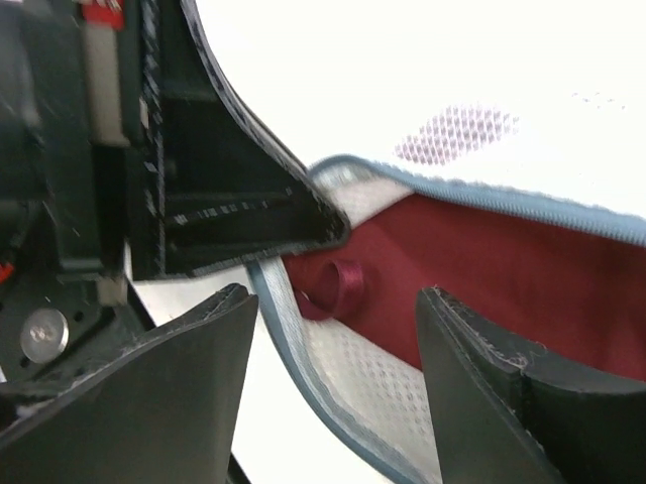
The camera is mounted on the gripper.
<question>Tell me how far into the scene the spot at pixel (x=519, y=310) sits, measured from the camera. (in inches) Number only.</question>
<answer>7</answer>
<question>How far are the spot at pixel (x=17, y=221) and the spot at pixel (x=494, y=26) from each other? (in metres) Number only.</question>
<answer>0.30</answer>
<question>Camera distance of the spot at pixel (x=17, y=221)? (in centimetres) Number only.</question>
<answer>27</answer>
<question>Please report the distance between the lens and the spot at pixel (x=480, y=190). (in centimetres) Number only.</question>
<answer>14</answer>
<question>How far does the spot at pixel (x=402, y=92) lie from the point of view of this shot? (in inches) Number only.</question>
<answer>10</answer>
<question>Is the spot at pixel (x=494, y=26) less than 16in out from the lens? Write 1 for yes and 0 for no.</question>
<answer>1</answer>
